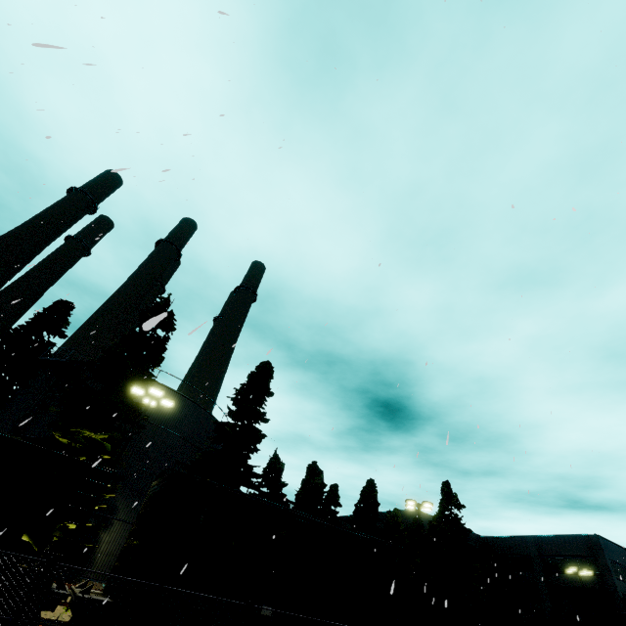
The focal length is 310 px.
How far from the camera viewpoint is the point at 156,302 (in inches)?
981

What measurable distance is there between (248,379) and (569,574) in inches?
1998

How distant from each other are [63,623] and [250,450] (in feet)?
42.5

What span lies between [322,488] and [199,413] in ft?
77.7

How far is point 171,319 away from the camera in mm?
25078

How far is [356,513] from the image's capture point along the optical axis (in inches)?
1496

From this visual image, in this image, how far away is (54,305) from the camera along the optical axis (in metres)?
27.8

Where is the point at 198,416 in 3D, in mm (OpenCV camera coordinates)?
(-10155, 9118, 27656)

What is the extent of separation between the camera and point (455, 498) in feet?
107

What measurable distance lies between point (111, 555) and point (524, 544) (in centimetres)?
5519

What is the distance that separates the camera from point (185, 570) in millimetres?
9719

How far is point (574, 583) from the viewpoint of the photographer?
132 feet

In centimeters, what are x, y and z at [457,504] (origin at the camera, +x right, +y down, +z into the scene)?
(1497, 1984, 3247)

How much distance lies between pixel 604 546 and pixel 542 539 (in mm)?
6978

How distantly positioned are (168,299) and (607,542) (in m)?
62.4

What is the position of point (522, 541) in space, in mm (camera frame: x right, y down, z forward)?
(31463, 34250, 46938)

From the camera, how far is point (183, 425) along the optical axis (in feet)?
85.9

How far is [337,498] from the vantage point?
51.6 meters
